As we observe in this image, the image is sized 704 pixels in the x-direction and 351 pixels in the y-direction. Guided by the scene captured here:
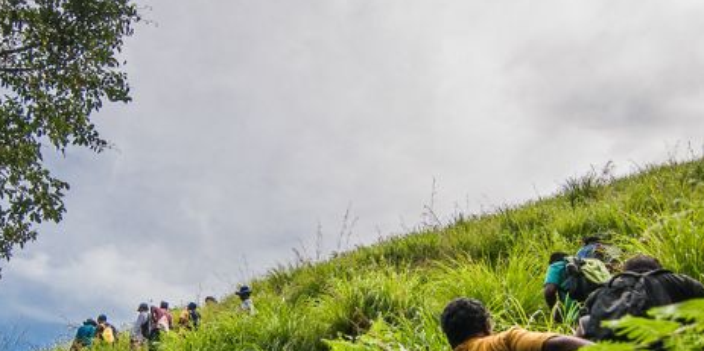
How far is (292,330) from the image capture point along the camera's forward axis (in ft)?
25.3

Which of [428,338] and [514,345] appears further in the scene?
[428,338]

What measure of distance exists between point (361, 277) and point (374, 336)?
2881mm

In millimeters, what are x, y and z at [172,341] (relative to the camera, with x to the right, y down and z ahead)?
(-2474, 2282, 8681)

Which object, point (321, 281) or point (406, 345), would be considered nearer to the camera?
point (406, 345)

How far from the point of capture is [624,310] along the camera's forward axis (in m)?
3.71

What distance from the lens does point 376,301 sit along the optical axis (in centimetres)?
761

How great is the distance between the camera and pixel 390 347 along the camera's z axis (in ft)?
18.1

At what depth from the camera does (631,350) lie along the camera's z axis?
1182mm

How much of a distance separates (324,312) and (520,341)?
4.68 m

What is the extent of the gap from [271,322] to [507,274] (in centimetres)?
293

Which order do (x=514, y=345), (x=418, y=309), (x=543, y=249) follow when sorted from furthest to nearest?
(x=543, y=249)
(x=418, y=309)
(x=514, y=345)

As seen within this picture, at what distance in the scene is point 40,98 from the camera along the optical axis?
9167mm

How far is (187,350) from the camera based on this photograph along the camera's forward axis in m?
8.12

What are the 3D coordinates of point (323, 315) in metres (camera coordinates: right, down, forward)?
(-0.36, 1.70, 7.78)

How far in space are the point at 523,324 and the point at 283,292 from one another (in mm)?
6796

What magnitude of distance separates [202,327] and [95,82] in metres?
4.02

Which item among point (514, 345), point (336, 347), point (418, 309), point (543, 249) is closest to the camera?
point (514, 345)

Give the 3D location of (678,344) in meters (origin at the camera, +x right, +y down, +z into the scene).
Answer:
(0.59, 0.30, 1.19)

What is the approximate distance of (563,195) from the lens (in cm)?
1368

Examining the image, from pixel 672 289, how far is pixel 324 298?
16.5ft

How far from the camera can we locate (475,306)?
3840 mm

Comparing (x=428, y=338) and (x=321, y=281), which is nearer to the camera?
(x=428, y=338)
